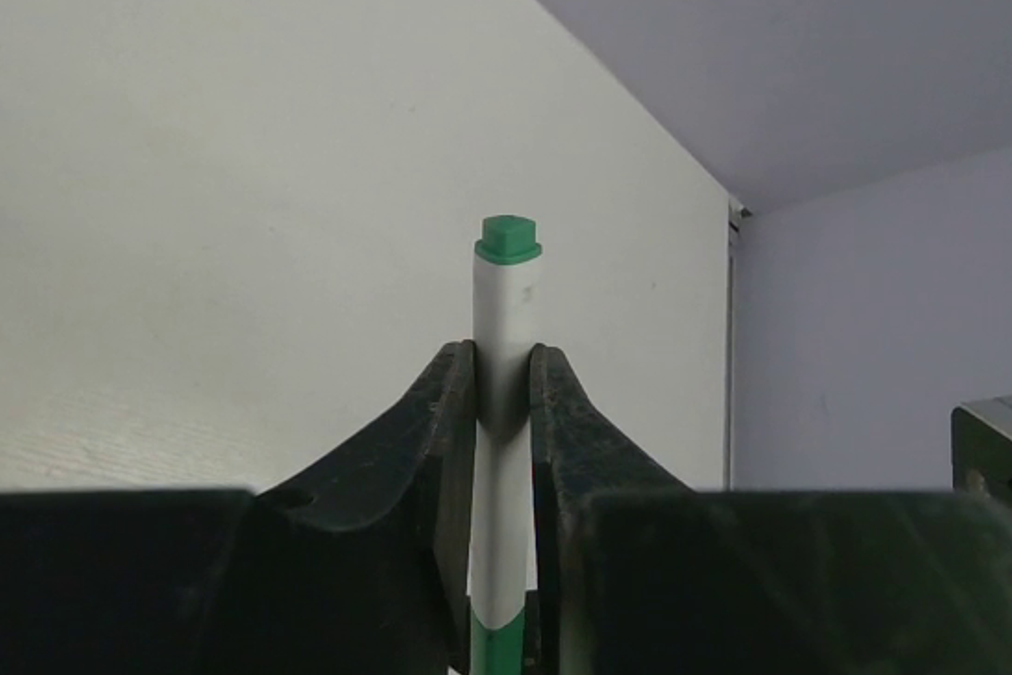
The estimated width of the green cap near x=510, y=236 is 1.0 cm.
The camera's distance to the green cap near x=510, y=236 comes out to 13.8 cm.
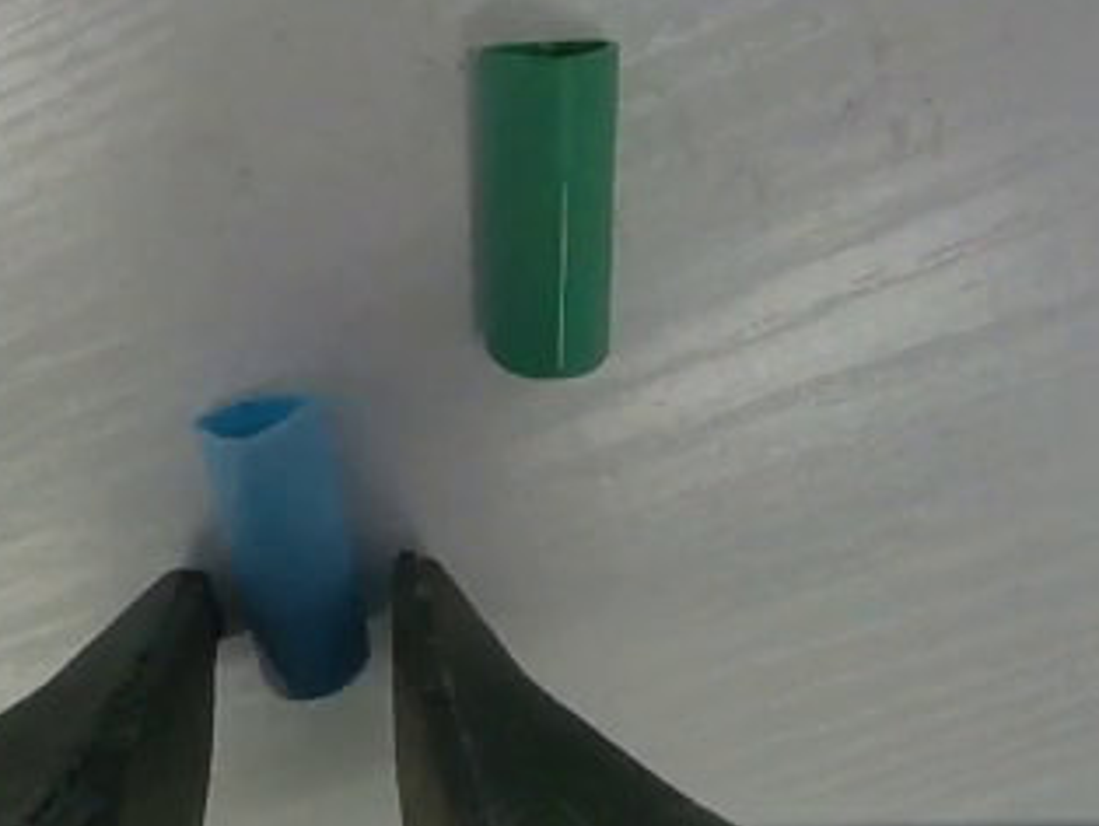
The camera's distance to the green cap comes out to 12.1 cm.
